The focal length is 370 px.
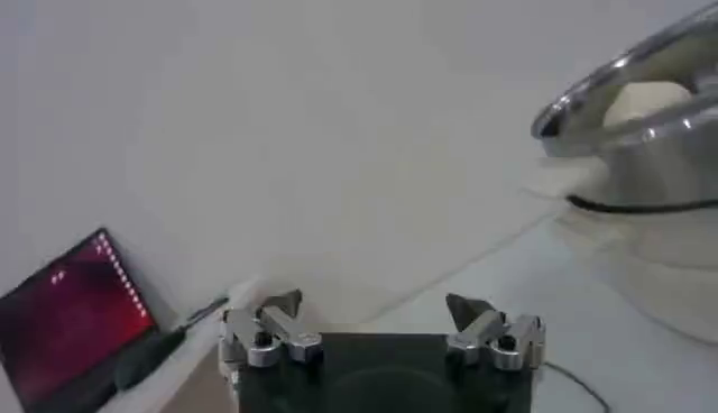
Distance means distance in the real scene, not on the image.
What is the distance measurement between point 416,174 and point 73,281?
0.78m

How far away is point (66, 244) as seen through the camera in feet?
2.69

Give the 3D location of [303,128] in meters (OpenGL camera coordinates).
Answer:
(-0.100, 0.147, -0.696)

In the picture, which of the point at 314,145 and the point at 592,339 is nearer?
the point at 592,339

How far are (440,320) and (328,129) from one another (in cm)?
39.0

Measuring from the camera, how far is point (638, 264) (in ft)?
1.07

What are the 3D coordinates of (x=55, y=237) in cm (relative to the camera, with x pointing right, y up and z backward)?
(-67.1, -6.8, -81.8)

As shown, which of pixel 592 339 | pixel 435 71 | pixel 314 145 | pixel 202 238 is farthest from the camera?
pixel 202 238

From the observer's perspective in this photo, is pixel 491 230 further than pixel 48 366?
No

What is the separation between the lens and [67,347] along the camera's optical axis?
81.6cm

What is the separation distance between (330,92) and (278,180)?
19.4 cm

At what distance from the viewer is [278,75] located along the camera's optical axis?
2.235 feet

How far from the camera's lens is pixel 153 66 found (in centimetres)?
70.9

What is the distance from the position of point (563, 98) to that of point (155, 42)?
2.310ft

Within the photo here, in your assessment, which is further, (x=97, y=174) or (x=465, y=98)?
(x=97, y=174)

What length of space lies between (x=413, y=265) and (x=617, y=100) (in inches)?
17.27

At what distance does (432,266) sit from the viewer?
2.370 feet

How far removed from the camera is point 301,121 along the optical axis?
694 mm

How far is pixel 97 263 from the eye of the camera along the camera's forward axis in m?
0.80

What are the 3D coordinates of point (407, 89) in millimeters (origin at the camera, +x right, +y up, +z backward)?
(91, 209, -656)

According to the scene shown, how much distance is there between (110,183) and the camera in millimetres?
774

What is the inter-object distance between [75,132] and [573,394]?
0.95m

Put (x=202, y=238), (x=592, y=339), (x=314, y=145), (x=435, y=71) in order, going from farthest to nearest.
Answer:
1. (x=202, y=238)
2. (x=314, y=145)
3. (x=435, y=71)
4. (x=592, y=339)
